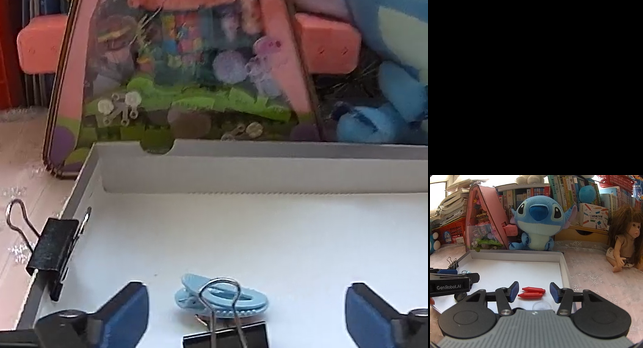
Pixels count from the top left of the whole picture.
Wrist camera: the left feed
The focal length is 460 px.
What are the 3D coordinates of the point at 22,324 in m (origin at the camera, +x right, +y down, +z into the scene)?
(-0.072, 0.055, 0.152)

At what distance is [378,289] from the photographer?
21.0cm

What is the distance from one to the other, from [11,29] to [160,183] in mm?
199

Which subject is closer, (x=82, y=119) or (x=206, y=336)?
(x=206, y=336)

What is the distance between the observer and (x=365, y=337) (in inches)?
4.71

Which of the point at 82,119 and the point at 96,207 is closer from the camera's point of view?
the point at 96,207

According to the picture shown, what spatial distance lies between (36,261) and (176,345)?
0.224 feet

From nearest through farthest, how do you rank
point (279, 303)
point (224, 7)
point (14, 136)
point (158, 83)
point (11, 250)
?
point (279, 303)
point (11, 250)
point (224, 7)
point (158, 83)
point (14, 136)

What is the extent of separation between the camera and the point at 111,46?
264 mm

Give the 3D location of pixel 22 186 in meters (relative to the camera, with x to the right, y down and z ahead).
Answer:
(-0.125, 0.008, 0.279)

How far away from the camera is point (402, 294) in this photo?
0.206m

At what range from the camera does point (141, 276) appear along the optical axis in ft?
0.711

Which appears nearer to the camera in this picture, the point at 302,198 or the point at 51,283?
the point at 51,283

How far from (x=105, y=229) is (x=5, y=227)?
0.062 meters

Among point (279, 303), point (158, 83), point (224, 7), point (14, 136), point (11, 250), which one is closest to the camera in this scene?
point (279, 303)

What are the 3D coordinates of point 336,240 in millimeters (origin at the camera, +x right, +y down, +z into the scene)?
(67, 36, 241)

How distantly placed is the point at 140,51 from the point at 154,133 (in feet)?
0.169

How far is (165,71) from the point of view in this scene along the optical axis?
27.4 cm

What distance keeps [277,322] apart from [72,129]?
0.568ft

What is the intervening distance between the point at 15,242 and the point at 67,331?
16.2 centimetres

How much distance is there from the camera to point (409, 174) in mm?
270

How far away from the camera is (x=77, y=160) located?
28.7cm

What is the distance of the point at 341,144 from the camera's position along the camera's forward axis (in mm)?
264
